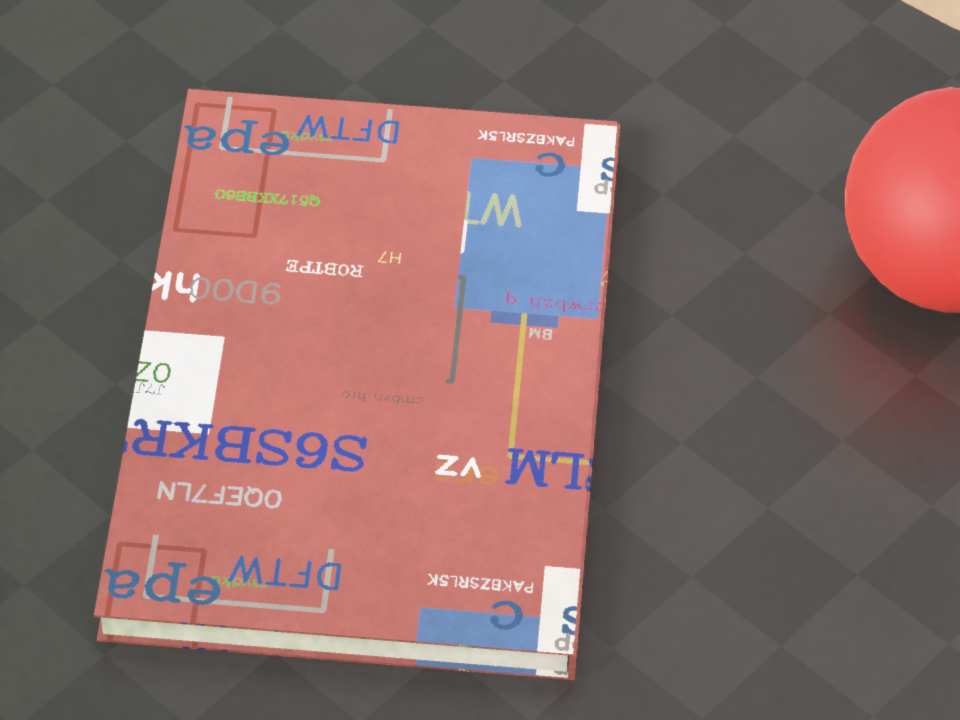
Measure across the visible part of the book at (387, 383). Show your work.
True span ~ 13.8 cm
Opposite edges: (139, 363), (597, 401)
Span in the image = sqrt((597 - 139)**2 + (401 - 363)**2) = 460 px
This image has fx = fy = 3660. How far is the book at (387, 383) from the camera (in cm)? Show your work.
Depth = focal length * true span / span in the image = 3660 * 13.8 / 460 = 109.8 cm
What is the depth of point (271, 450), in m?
1.078
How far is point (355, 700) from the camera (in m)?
1.042
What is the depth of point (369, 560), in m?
1.055
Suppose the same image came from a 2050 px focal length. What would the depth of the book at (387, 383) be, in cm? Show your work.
Depth = focal length * true span / span in the image = 2050 * 13.8 / 460 = 61.5 cm
